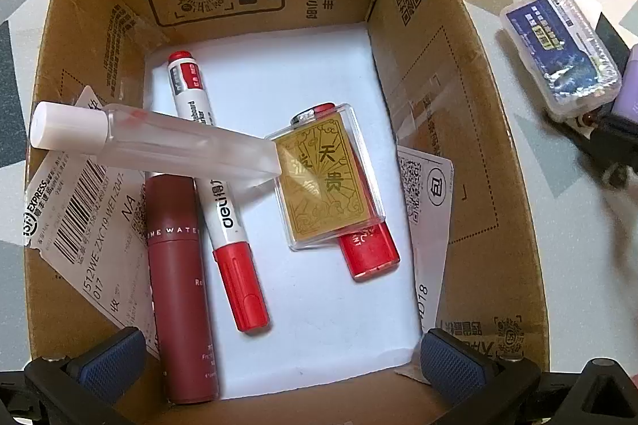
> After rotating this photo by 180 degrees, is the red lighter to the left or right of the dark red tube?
Left.
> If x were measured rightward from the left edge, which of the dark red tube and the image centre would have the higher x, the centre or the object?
The centre.
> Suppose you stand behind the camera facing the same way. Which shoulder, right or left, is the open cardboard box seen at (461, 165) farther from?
Left.
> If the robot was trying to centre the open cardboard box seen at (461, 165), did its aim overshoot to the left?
Yes.
